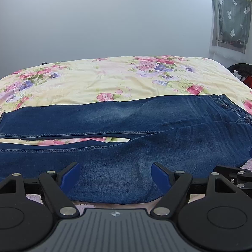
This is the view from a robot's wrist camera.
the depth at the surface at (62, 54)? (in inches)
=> 77 in from the camera.
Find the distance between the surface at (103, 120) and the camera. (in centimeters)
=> It's roughly 50 cm from the lens.
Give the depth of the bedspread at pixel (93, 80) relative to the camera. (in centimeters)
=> The camera is 74 cm from the bedspread at pixel (93, 80).
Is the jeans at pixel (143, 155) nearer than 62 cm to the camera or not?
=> yep
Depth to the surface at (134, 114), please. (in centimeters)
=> I'd estimate 53 cm.
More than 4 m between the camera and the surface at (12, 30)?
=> nope
